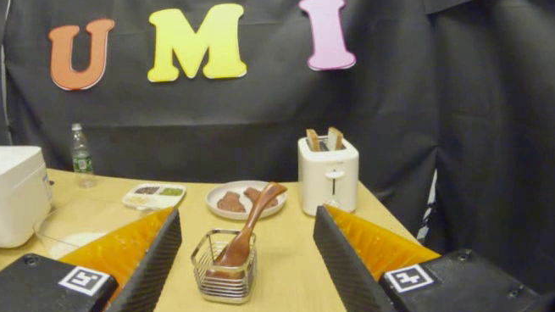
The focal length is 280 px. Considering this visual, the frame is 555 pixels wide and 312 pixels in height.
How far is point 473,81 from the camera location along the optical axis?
714 mm

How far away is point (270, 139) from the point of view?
96.4 cm

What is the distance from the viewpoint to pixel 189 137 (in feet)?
3.07

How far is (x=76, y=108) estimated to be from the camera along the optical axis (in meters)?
0.88

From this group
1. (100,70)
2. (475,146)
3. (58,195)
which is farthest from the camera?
(100,70)

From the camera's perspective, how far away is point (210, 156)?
960mm

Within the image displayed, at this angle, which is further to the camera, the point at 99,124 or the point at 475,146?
the point at 99,124

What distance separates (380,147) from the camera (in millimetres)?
990

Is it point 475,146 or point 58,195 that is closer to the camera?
point 58,195

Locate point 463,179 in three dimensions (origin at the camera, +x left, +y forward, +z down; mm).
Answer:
(-681, 824, 134)

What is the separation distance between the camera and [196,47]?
87.2 cm

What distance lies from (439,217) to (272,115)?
0.85 m

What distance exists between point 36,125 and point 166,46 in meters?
0.78

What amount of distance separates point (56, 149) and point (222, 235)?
1.03 meters

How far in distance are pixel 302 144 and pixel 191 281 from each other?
45.0 centimetres

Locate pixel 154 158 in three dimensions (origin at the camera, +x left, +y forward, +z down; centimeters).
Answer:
(45.3, 94.1, 2.3)

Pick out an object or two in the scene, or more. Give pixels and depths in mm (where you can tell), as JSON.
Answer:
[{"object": "wooden spoon", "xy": [250, 223], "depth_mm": 401}, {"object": "toaster", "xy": [329, 176], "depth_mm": 578}, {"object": "wire chopstick holder", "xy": [224, 278]}]

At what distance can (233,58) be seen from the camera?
2.920 feet
